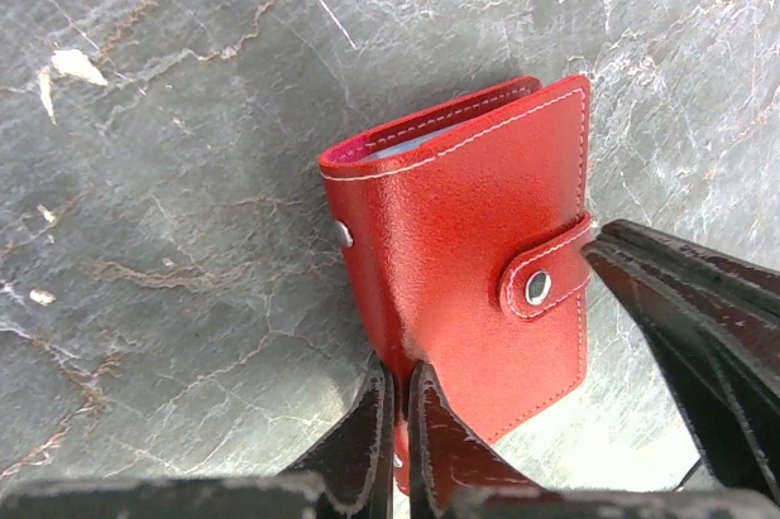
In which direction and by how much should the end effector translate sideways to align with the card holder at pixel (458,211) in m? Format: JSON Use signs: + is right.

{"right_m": 0.013}

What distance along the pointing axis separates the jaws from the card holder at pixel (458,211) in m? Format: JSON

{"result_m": 0.016}

